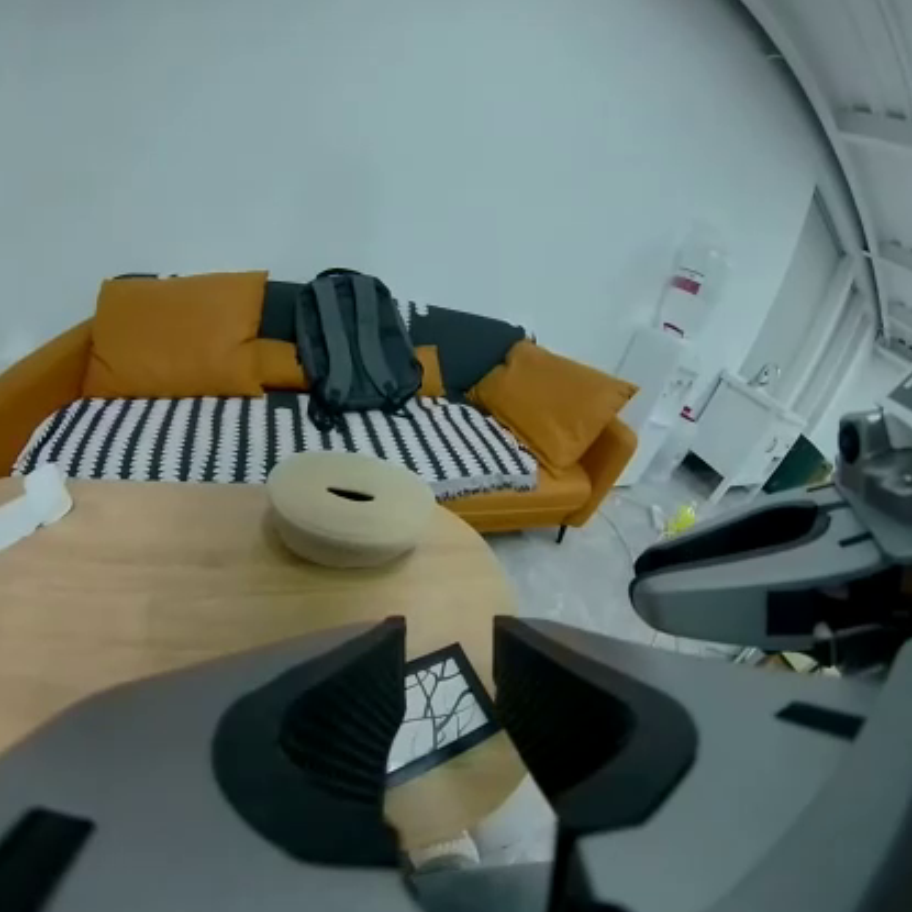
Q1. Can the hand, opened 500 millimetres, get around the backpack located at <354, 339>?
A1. Yes

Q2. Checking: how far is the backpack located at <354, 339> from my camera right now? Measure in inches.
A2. Roughly 36.0 inches

